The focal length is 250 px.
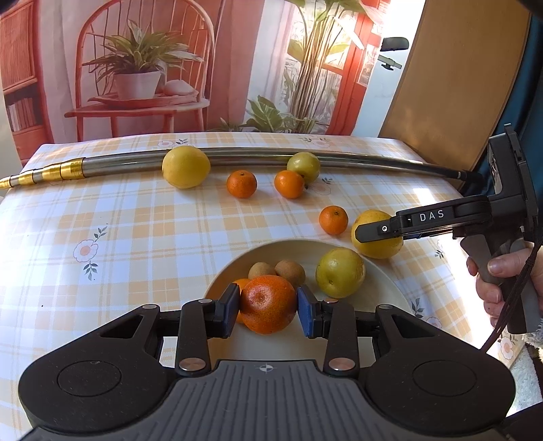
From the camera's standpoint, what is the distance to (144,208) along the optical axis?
0.280 metres

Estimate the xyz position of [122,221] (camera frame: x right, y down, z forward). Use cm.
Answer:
(-16.6, -0.9, 26.0)

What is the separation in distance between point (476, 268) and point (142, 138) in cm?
52.2

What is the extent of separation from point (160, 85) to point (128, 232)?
0.551m

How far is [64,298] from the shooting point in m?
0.181

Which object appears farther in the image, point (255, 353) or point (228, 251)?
point (228, 251)

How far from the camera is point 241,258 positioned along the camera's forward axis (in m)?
0.220

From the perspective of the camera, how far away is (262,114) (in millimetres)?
735

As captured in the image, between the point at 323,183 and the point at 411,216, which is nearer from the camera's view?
the point at 411,216

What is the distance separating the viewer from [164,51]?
516 millimetres

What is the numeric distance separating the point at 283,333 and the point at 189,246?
0.130 m

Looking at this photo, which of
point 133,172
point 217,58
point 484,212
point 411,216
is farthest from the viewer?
point 217,58

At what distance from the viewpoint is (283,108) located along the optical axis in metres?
0.728

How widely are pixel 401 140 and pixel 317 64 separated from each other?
0.339m

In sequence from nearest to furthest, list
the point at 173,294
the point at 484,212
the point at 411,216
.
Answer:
the point at 484,212 → the point at 411,216 → the point at 173,294

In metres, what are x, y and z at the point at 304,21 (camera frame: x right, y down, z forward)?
(0.107, -0.580, 0.524)

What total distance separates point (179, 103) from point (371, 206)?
0.603 m

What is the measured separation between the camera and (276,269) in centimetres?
22.7

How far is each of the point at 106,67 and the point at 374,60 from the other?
80.9 cm

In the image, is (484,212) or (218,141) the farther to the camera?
(218,141)

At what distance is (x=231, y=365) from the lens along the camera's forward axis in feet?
0.197

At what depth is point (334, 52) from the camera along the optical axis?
60.4 cm

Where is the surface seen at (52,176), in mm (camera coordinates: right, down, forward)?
(-319, -79, 272)
